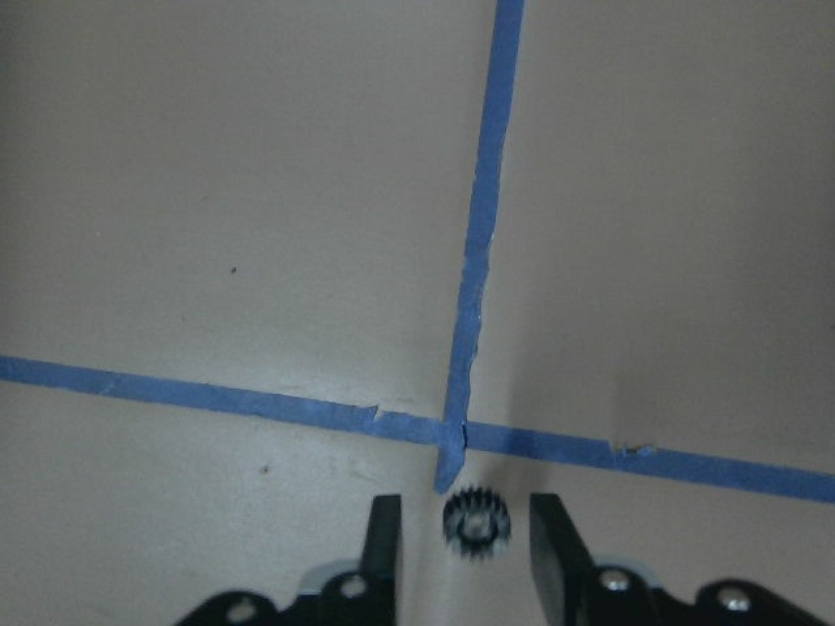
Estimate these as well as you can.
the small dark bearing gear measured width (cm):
2
